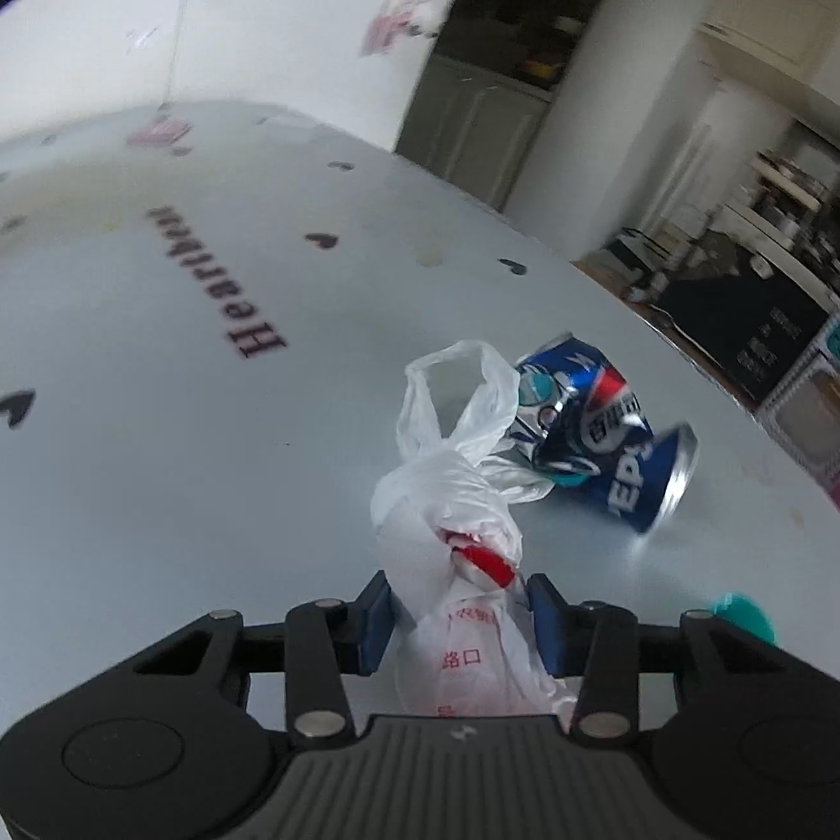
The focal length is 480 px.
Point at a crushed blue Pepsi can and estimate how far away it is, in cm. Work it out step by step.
Location: (579, 427)
Edge pixels: (518, 368), (678, 503)
Size in the image = √((678 − 518)² + (503 − 368)²) = 209 px
Real size ≈ 9.5 cm
Depth = focal length × real size ÷ size in the image = 480 × 9.5 ÷ 209 = 21.8 cm
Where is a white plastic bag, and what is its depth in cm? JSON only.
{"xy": [468, 657], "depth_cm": 11.4}
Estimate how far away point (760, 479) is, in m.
0.33
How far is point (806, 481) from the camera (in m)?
0.36
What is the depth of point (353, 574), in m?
0.17
